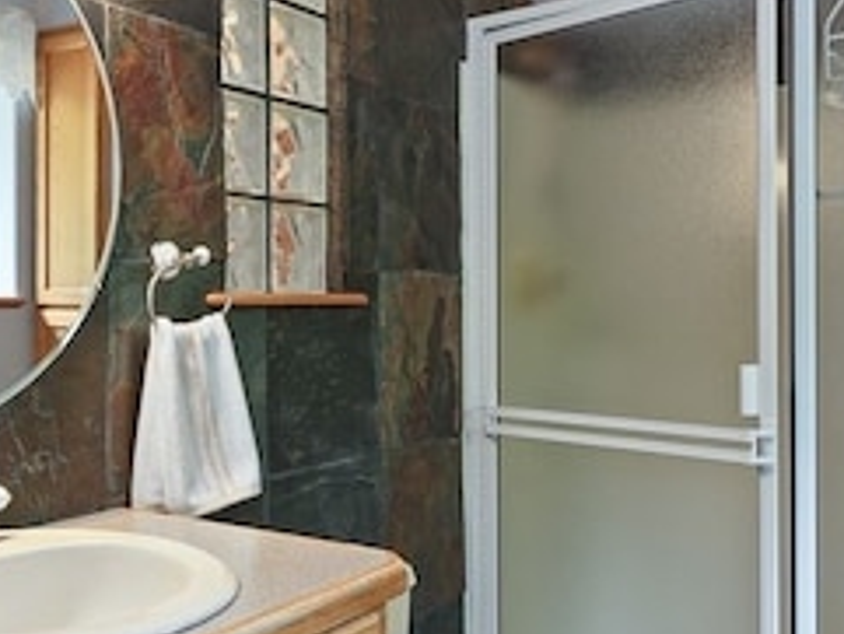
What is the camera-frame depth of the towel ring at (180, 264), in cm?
154.2
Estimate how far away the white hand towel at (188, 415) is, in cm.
151.3
